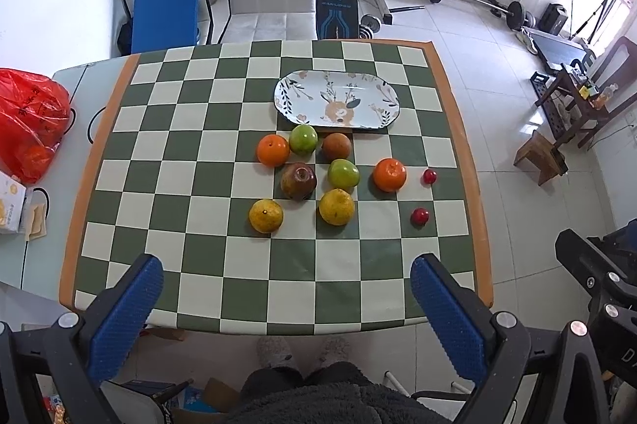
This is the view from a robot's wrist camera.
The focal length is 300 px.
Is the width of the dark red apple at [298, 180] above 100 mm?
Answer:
nope
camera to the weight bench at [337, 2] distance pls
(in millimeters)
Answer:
approximately 1758 mm
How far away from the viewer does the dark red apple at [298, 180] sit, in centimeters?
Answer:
approximately 52.9 cm
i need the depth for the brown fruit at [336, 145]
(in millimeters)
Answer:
approximately 565 mm
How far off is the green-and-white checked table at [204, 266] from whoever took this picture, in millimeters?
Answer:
approximately 514 mm
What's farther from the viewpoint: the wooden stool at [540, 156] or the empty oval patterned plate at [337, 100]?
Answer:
the wooden stool
